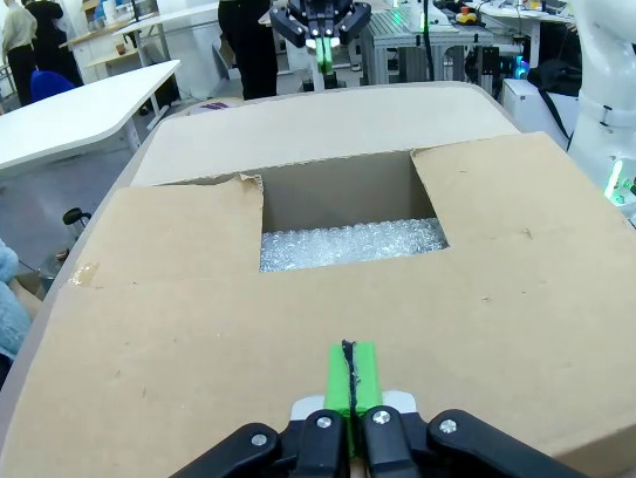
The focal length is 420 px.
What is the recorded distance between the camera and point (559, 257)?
0.661 feet

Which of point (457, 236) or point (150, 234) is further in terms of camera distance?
point (150, 234)

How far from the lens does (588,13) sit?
1.606 ft

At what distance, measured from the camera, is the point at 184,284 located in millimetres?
218

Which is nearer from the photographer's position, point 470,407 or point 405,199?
point 470,407

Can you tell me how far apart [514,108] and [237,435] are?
2.039 m

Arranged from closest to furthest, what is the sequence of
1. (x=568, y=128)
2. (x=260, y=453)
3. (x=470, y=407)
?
1. (x=260, y=453)
2. (x=470, y=407)
3. (x=568, y=128)

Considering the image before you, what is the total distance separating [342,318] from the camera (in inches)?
7.48

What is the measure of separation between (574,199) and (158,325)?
0.849 ft

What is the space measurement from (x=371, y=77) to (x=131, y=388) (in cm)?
214.0

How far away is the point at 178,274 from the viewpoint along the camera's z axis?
0.234 meters

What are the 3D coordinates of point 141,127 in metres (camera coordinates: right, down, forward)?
(-1.543, -0.981, 3.404)

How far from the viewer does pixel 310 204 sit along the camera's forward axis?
0.348 metres

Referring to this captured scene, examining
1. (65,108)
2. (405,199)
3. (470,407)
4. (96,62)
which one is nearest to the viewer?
(470,407)

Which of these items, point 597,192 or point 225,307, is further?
point 597,192

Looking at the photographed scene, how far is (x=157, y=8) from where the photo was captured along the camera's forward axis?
353.0 centimetres

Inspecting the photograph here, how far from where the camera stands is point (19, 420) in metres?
0.154

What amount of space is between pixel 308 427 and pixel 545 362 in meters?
0.112

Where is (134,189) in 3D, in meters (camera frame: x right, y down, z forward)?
(-0.149, -0.041, 0.321)

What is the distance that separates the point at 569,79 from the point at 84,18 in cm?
463.8

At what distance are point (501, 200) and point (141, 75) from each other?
124.8 cm

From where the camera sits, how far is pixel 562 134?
1.807 m

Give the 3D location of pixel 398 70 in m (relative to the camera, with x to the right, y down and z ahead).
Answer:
(0.478, -1.002, 2.363)
